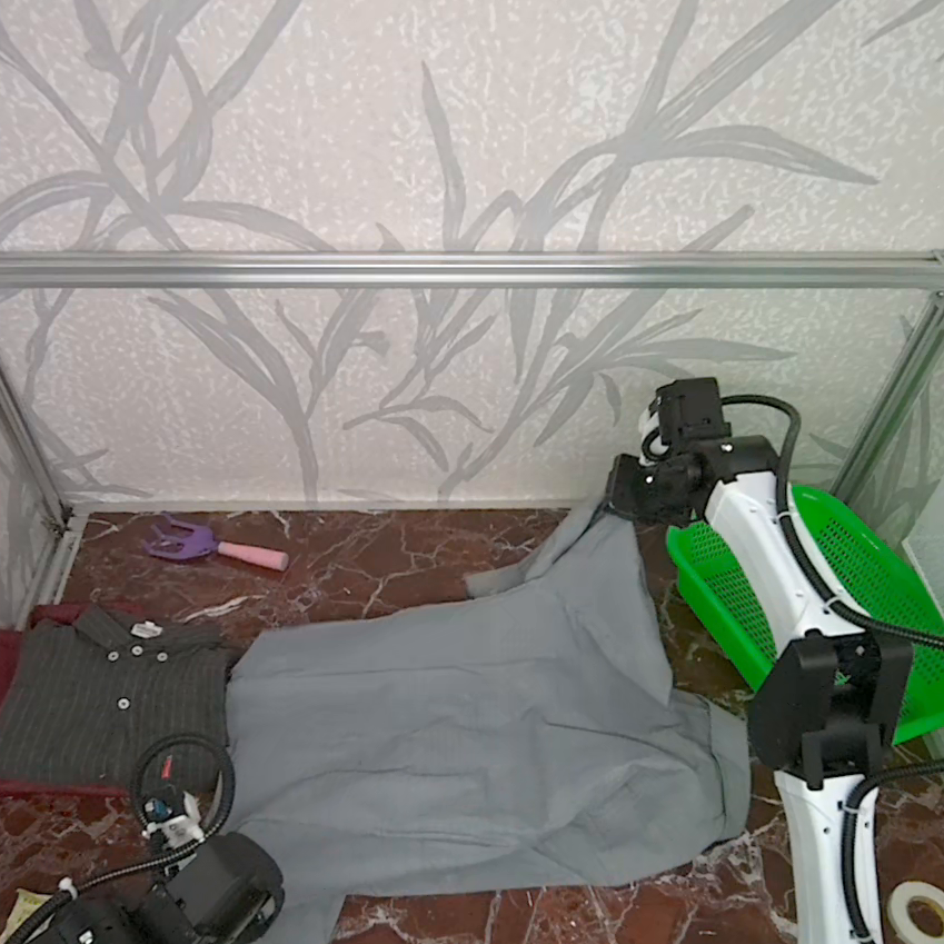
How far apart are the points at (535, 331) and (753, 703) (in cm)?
58.7
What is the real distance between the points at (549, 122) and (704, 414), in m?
0.356
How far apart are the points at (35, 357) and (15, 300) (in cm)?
8.0
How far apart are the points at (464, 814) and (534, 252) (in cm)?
66.1
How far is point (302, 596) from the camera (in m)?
1.143
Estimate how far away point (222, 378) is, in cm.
111.7
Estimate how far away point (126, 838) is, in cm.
92.2
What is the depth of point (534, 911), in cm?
87.1
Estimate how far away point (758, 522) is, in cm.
70.8
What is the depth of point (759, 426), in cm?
119.2
